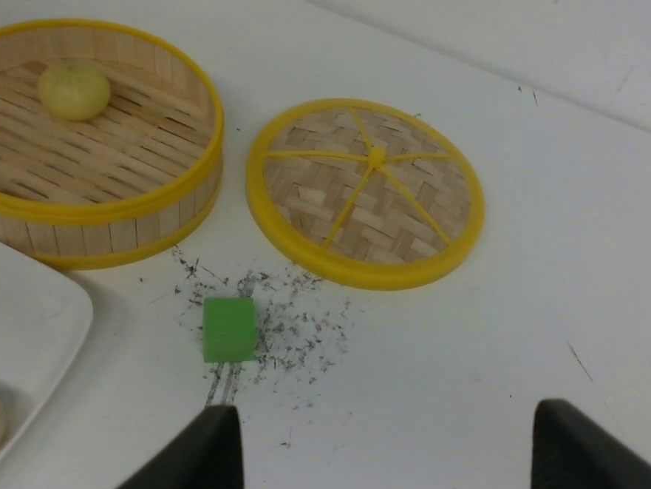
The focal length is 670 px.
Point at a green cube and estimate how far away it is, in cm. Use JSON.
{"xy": [227, 311], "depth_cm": 47.3}
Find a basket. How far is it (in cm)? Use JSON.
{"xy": [89, 191], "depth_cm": 51.4}
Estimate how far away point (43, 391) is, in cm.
43.7
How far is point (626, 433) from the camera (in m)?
0.523
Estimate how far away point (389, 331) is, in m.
0.533
